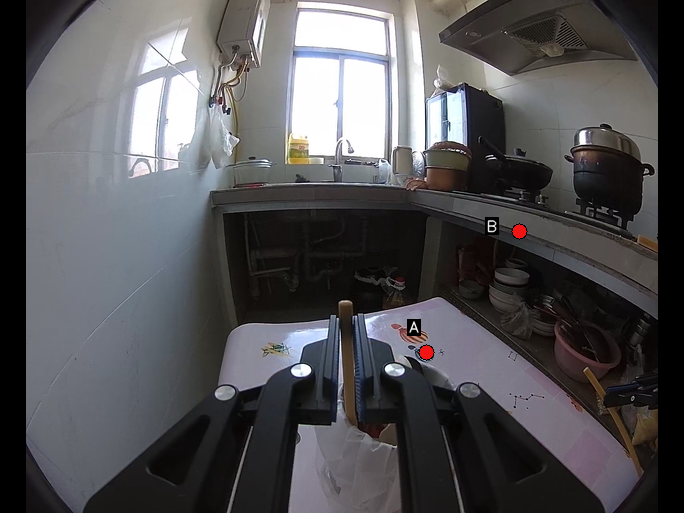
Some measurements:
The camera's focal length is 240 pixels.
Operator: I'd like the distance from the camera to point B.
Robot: I'd say 51.5 cm.
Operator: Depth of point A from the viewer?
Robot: It's roughly 45.8 cm from the lens.
